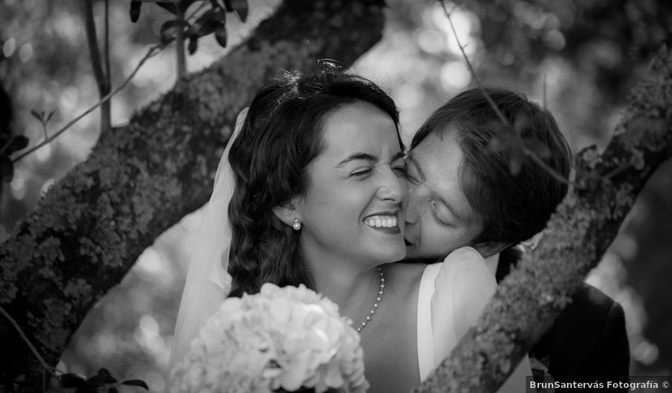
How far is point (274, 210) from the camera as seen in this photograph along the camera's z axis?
340cm

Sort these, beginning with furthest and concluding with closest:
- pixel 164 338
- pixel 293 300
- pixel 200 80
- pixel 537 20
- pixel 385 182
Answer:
1. pixel 164 338
2. pixel 537 20
3. pixel 200 80
4. pixel 385 182
5. pixel 293 300

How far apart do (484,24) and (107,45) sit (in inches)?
188

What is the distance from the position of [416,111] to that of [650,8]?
522 cm

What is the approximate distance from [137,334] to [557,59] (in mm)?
6188

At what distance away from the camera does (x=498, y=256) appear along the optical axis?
400 cm

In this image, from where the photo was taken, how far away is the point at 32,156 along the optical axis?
8.25 m

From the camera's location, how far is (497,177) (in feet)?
11.0

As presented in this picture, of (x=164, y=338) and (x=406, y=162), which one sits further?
(x=164, y=338)

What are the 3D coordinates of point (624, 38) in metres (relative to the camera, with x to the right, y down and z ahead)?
(2.66, -1.46, 6.77)

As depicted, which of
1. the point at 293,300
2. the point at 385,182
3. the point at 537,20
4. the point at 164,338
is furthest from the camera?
the point at 164,338

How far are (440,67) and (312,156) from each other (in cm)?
798

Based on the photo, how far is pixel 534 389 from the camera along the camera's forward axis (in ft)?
9.85

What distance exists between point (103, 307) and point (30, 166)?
6.96ft

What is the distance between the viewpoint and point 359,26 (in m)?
3.93

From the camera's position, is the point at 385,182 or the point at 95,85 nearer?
the point at 385,182

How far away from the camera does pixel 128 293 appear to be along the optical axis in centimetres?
962

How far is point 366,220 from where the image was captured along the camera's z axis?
10.1 feet

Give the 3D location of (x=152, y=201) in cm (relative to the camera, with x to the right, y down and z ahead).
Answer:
(-86, 2, 342)

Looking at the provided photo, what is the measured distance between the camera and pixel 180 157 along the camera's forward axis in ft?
11.5

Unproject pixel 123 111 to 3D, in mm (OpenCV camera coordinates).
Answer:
(-2568, -1026, 8842)

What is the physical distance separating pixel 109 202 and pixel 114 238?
17cm

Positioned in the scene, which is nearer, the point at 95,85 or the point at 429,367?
the point at 429,367
